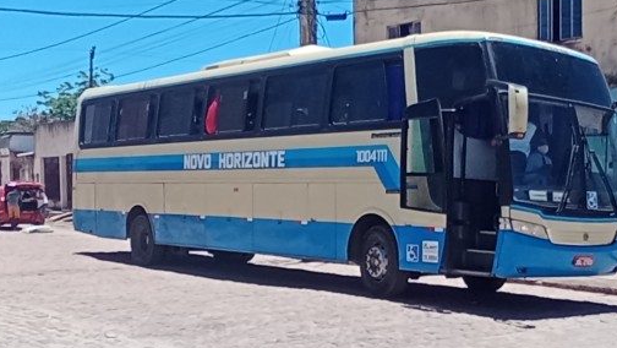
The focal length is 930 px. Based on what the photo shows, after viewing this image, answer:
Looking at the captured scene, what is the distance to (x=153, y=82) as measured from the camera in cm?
1862

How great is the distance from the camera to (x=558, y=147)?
11810 millimetres

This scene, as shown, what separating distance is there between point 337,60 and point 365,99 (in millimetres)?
957

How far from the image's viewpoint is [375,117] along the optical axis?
13272 millimetres

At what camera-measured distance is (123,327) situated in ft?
35.6

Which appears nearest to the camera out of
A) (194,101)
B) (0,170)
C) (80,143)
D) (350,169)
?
(350,169)

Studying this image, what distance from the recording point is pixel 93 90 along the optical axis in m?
20.9

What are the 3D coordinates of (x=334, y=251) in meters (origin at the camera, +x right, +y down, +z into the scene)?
(0.40, 1.18, 14.03)

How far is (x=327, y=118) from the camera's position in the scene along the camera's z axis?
1408 centimetres

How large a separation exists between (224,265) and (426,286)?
5346 mm

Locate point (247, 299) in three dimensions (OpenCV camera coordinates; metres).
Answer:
(-0.87, 1.81, 13.32)

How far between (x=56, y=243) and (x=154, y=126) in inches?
376

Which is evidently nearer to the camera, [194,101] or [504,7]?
[194,101]

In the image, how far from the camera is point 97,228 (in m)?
20.4

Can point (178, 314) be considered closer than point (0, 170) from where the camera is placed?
Yes

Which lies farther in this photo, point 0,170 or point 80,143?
point 0,170

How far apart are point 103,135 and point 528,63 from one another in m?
10.9

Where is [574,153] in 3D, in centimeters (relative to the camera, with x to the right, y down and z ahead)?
(342, -26, 1185)

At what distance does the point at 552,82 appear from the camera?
12.2 m

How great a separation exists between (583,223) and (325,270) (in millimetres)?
7443

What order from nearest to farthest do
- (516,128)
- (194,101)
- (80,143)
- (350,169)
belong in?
(516,128) → (350,169) → (194,101) → (80,143)

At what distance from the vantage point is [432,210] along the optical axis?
1232 cm

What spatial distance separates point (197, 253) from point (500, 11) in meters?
9.81
